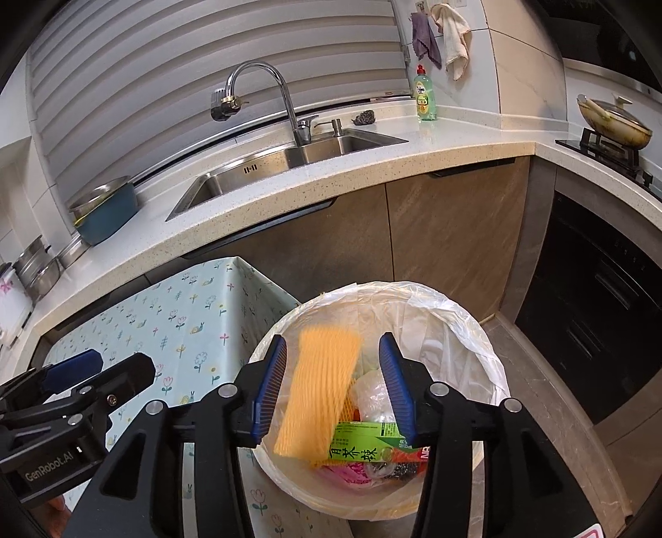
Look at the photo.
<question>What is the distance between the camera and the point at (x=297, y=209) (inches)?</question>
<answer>Depth: 16.8 inches.</answer>
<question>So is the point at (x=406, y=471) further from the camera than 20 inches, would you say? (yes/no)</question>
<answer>no</answer>
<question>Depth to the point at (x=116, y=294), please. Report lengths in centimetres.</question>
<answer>I'd say 39.2 centimetres.</answer>
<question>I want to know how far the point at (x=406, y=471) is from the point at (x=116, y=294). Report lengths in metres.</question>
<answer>I get 0.596 metres.</answer>
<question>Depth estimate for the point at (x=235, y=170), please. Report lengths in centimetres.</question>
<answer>78.5 centimetres or so.</answer>
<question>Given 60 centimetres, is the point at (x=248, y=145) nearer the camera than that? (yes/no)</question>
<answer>no</answer>
